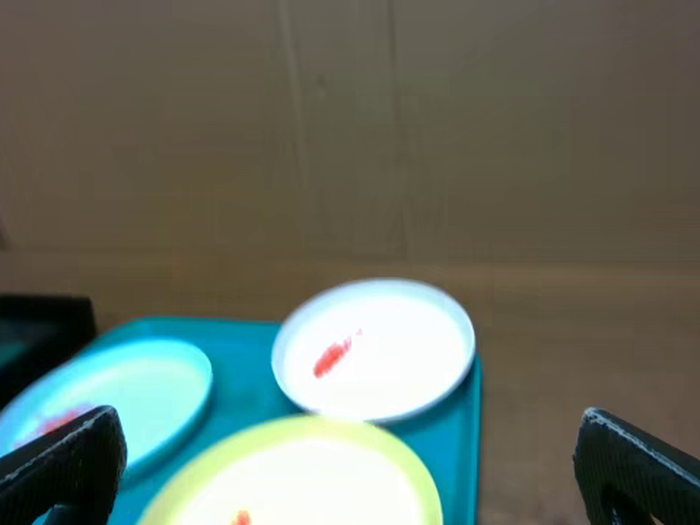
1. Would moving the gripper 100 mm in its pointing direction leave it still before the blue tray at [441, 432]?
Yes
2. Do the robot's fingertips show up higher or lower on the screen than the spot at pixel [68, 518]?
Higher
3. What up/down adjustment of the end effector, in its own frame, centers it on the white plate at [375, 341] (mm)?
Down 194 mm
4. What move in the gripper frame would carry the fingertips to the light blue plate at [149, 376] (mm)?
Left 199 mm, down 230 mm, forward 307 mm
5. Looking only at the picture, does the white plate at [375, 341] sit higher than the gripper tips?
Yes
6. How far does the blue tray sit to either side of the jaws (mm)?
Right 71 mm
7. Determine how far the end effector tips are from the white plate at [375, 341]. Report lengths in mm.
374 mm
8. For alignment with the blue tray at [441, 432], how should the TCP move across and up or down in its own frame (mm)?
Right 71 mm, down 200 mm
